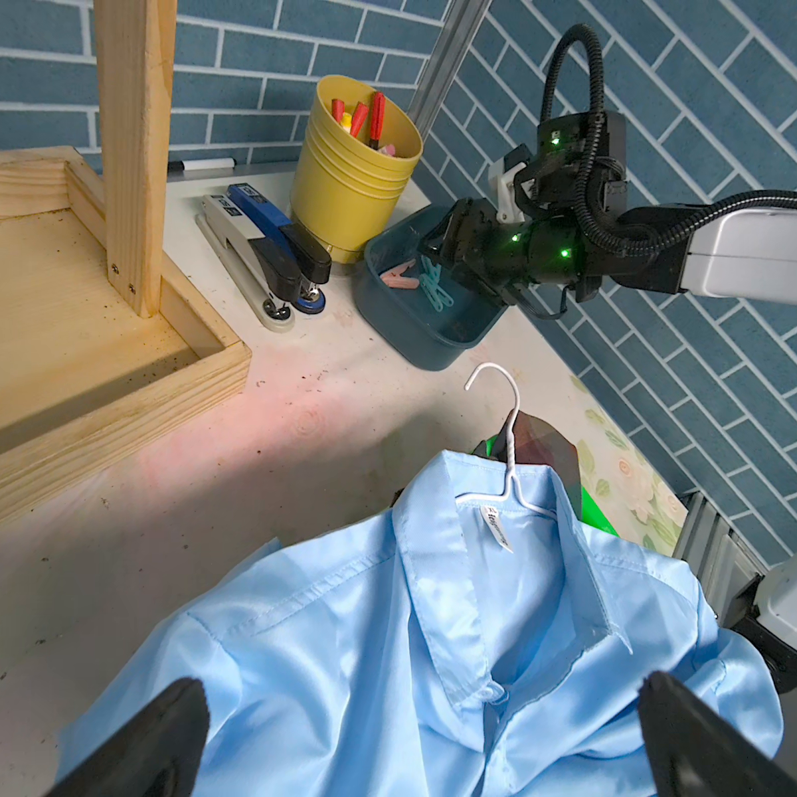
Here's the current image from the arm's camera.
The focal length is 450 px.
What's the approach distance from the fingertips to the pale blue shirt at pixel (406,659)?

Around 0.086 metres.

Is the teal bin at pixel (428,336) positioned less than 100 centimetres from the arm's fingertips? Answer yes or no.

Yes.

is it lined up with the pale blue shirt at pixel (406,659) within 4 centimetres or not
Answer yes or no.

No.

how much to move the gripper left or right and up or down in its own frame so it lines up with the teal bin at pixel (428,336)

Right 0.008 metres / down 0.052 metres.

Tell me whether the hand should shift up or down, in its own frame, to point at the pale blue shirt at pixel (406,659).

Down.

